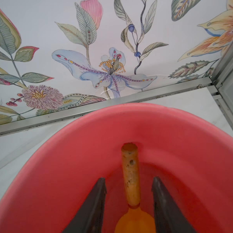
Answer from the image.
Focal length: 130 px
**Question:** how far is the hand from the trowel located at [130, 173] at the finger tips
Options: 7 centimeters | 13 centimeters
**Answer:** 7 centimeters

